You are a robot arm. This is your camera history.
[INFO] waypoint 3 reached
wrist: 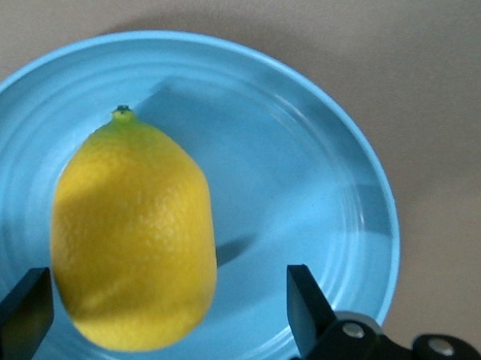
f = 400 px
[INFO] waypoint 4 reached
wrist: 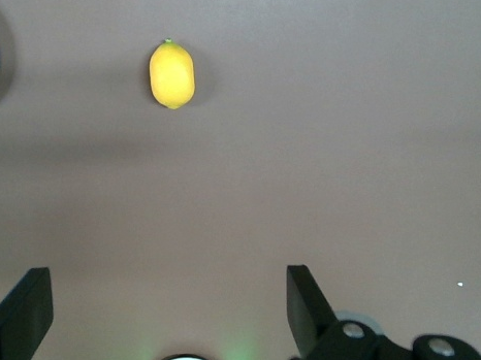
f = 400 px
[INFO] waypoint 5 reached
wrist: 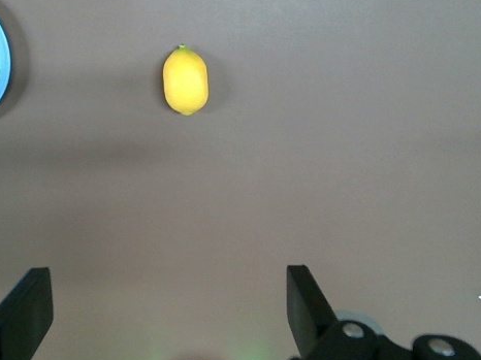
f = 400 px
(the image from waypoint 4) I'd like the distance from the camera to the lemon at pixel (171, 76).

20.2 inches.

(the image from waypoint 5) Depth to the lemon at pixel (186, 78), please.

Roughly 20.0 inches from the viewpoint.

